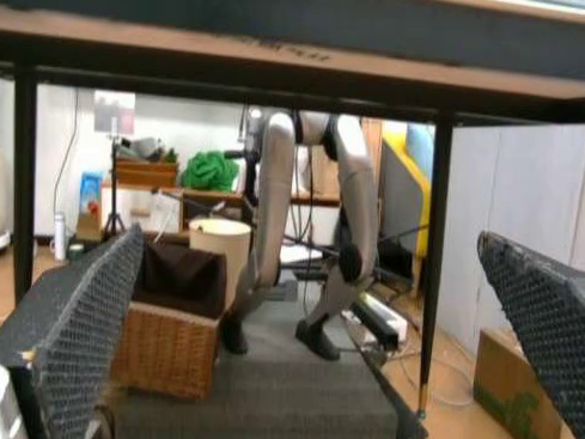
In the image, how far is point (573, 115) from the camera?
2.678 feet

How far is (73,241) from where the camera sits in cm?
226.6

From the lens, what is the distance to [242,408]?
103.5cm

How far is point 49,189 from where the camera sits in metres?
2.450

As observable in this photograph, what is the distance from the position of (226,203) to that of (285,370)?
1269 mm

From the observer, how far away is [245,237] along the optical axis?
1512 millimetres

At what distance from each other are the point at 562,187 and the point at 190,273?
4.185ft

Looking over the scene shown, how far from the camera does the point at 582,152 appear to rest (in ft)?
4.144

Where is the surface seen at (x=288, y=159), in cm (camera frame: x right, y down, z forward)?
(-1.0, -13.0, 112.9)

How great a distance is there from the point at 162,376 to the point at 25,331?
1042 mm

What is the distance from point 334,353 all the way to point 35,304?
1308mm

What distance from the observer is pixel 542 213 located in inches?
55.02

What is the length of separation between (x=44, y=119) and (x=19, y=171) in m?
1.806

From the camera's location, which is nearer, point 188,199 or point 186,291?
point 186,291

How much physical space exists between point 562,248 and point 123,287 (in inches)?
59.96

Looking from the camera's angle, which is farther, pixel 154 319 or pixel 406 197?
pixel 406 197

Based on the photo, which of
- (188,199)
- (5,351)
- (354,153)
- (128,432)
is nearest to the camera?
(5,351)

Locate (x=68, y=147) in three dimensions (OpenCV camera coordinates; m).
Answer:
(-1.460, -0.353, 2.448)

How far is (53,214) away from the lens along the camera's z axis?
2468mm

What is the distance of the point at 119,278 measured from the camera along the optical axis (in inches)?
4.14

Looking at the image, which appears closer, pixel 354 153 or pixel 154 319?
pixel 154 319

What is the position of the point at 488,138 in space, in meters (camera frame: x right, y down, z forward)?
(0.827, -0.257, 1.686)

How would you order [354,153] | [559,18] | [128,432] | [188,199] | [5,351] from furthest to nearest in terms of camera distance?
[188,199] > [354,153] > [128,432] > [559,18] > [5,351]
